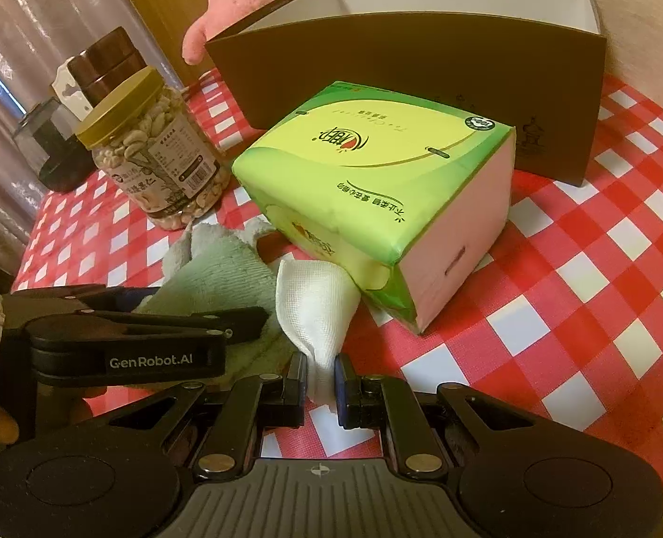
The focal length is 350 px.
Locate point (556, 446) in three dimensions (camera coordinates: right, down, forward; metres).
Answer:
(0.047, 0.036, 0.055)

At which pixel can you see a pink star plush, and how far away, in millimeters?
[236, 7], 400 millimeters

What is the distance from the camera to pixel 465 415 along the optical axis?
7.2 centimetres

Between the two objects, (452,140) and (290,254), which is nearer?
(452,140)

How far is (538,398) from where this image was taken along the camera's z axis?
5.82 inches

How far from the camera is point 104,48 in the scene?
36.4cm

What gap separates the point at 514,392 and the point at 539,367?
2.0cm

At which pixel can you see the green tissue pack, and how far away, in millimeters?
(377, 187), 142 millimeters

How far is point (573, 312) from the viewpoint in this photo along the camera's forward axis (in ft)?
0.54

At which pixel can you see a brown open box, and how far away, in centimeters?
(415,59), 19.9 centimeters

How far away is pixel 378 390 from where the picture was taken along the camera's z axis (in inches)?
3.70

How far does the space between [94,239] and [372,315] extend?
14.28 inches

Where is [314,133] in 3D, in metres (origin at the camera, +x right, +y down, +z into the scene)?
(-0.009, -0.073, 0.180)

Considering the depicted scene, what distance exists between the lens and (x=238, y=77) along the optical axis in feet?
1.00

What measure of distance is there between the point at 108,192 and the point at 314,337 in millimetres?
448

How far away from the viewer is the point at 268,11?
328 millimetres

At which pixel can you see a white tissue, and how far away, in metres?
(316, 309), 0.151 metres

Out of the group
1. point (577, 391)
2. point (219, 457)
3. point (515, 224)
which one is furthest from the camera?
point (515, 224)

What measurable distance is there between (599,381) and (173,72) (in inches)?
29.65

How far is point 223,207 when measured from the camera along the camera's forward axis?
0.31 m

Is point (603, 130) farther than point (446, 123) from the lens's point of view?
Yes
